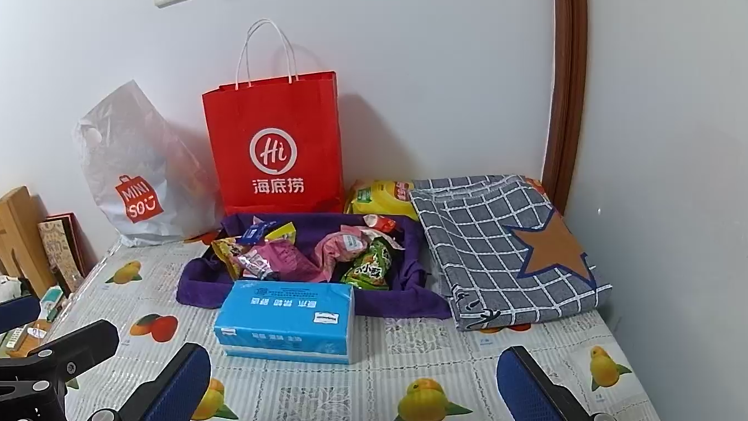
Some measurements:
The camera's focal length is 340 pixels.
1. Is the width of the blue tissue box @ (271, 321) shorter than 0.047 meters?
No
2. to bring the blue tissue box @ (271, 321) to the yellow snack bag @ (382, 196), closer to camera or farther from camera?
farther
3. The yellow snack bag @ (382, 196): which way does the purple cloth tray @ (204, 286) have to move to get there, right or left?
right
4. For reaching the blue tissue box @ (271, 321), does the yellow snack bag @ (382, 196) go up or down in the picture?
down
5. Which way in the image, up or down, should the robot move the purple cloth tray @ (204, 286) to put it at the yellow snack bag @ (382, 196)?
up
